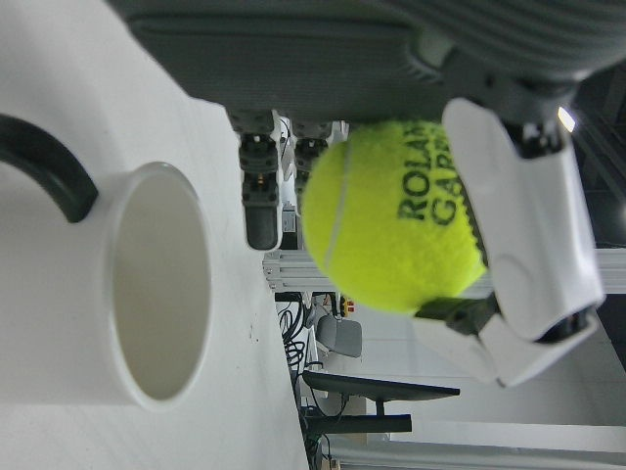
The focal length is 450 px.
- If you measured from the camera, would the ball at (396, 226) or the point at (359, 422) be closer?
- The ball at (396, 226).
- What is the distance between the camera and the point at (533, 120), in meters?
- 0.071 meters.
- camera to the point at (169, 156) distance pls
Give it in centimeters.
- 38.4 centimeters.
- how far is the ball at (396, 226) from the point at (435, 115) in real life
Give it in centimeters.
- 2.8 centimeters.
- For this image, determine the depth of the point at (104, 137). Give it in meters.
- 0.290 meters.
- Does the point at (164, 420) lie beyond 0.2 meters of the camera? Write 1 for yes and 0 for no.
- 1
